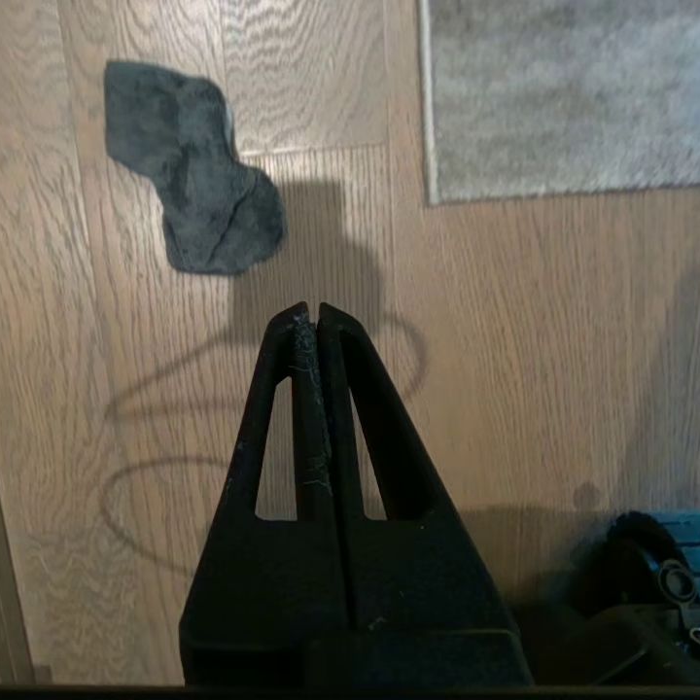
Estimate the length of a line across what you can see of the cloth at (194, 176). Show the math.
True span ≈ 17.9 cm
Edge pixels: (130, 60), (247, 270)
Span in pixels = √((247 - 130)² + (270 - 60)²) = 240 px
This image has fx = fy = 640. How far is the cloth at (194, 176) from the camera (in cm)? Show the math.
Depth = focal length · true span / span in pixels = 640 · 17.9 / 240 = 47.7 cm
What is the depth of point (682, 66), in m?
0.491
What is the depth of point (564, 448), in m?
0.576
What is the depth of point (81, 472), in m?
0.585
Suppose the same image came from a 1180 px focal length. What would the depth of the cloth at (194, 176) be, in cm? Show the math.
Depth = focal length · true span / span in pixels = 1180 · 17.9 / 240 = 88.0 cm
